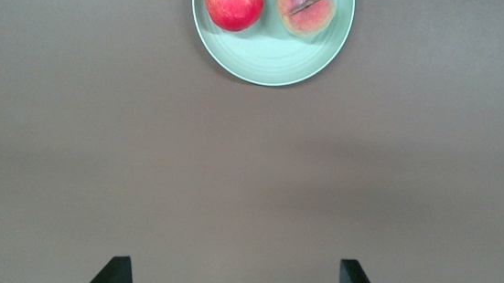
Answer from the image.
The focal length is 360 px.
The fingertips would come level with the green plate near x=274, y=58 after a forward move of 380 mm.
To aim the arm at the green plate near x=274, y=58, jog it 33 mm right and 135 mm up.
